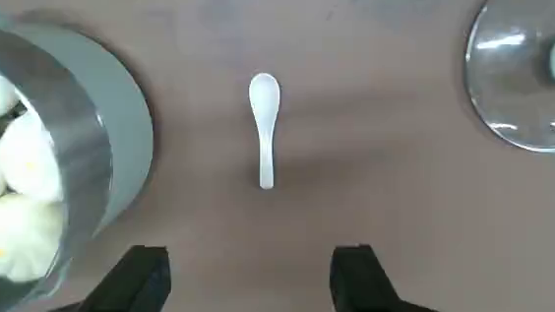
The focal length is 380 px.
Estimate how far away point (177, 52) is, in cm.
45.3
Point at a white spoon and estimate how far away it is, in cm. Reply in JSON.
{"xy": [266, 131], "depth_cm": 46.4}
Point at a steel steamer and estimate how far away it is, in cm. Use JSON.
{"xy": [108, 131], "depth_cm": 33.9}
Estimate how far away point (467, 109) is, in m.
0.47
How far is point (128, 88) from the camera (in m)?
0.41
